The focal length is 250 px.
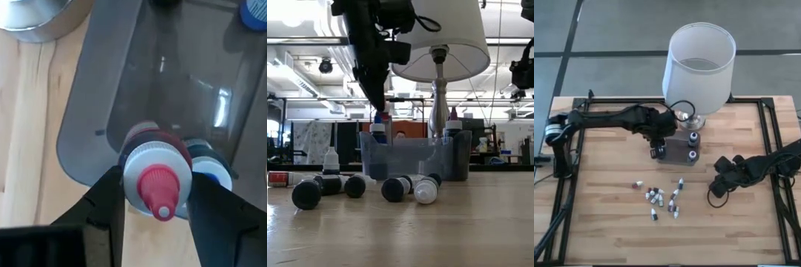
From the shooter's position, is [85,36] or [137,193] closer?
[137,193]

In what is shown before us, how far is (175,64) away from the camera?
25.1 cm

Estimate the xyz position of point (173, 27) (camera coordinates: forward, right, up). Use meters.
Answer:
(0.250, 0.040, 0.106)

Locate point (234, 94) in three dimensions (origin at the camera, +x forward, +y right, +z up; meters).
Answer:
(0.241, 0.098, 0.038)

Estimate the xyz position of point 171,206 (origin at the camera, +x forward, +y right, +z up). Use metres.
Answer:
(0.077, 0.012, -0.023)

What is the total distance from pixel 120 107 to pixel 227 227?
0.659 ft

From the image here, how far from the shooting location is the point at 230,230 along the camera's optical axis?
63 mm

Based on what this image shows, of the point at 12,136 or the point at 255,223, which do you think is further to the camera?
the point at 12,136

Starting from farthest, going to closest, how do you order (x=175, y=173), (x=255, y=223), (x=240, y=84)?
(x=240, y=84) > (x=175, y=173) > (x=255, y=223)

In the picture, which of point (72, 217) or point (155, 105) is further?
point (155, 105)

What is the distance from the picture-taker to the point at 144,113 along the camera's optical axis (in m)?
0.253

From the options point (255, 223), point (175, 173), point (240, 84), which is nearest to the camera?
point (255, 223)

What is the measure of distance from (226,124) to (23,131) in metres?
0.214

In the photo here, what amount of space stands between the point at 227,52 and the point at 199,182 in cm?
19.4

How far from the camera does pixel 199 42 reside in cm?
24.7

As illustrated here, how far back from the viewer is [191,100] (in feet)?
0.813

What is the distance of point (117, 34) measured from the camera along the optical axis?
0.258 m

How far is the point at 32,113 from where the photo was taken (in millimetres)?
276

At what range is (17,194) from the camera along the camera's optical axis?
27.9 cm

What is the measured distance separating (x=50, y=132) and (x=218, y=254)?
23.6cm

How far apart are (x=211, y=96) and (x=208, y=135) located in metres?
0.039

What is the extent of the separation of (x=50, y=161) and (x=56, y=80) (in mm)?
88

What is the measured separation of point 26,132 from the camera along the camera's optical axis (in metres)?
0.277
